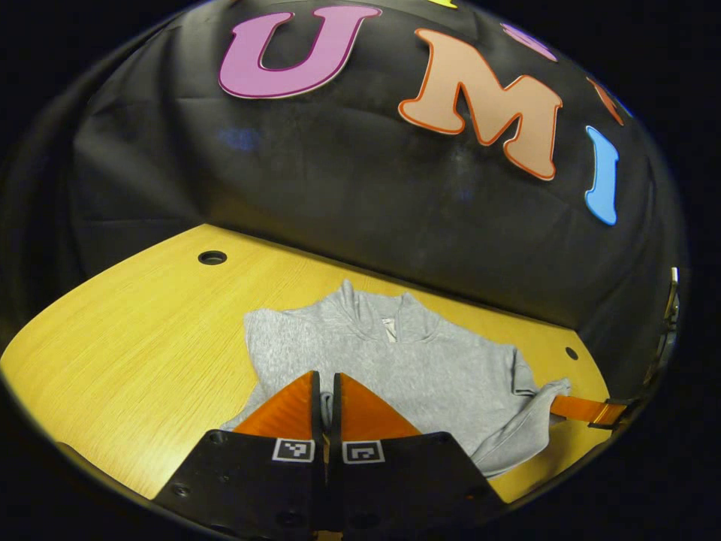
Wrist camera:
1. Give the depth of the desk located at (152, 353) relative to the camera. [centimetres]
Around 16.0 cm.
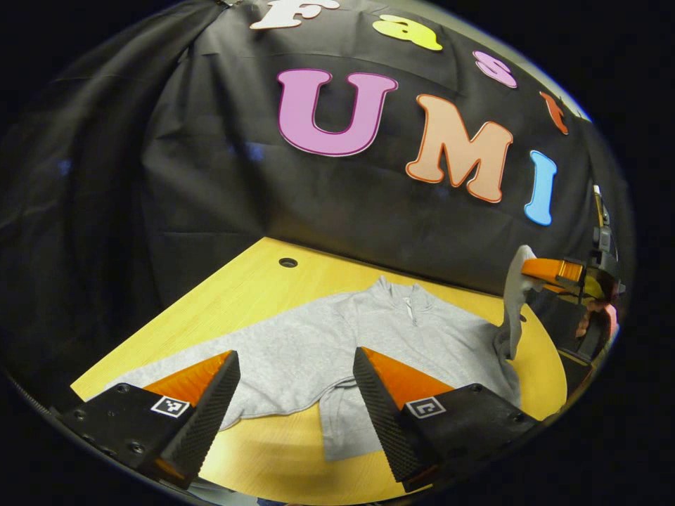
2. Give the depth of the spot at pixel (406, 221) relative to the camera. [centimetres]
Around 62.1 cm.
